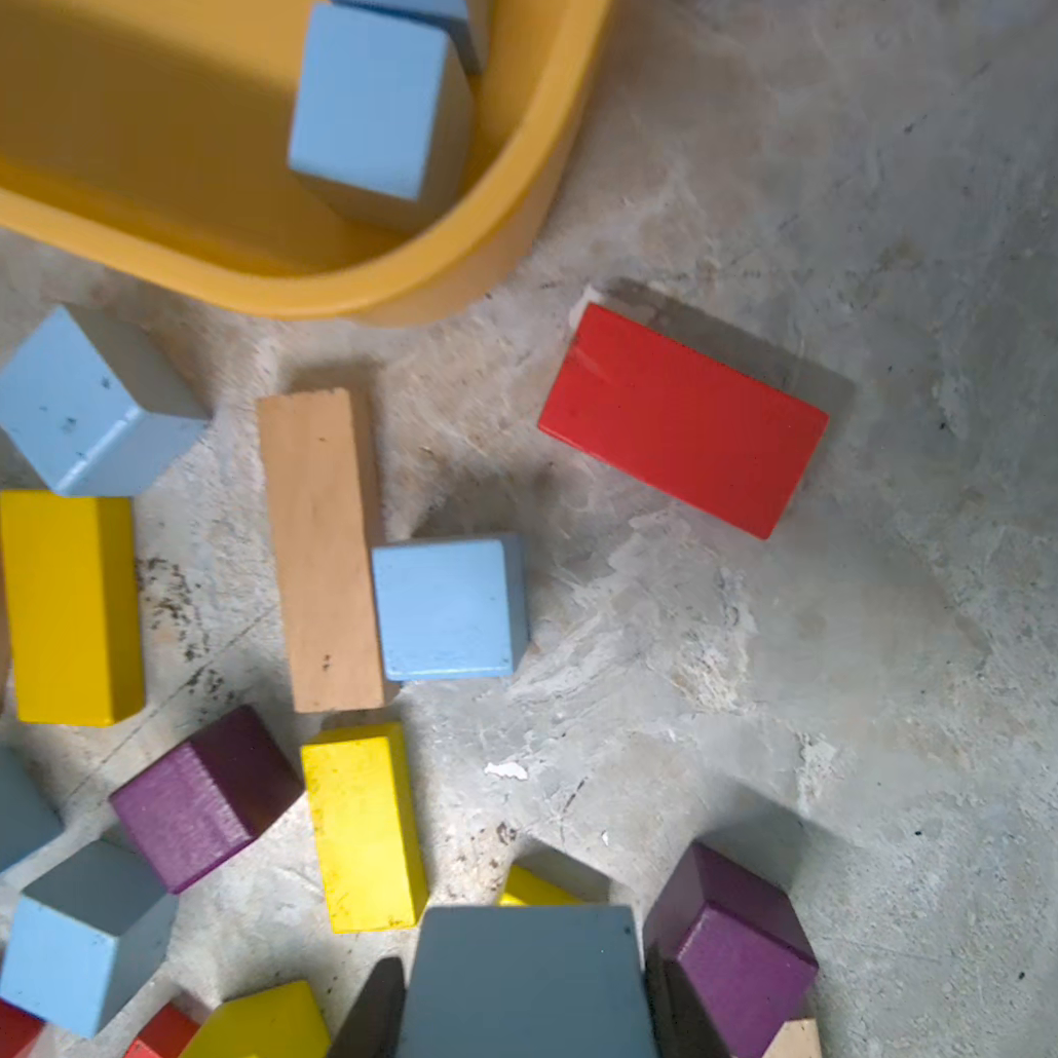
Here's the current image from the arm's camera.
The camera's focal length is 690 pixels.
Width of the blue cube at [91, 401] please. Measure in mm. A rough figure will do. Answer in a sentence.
Edge to edge, the blue cube at [91, 401] spans 39 millimetres.
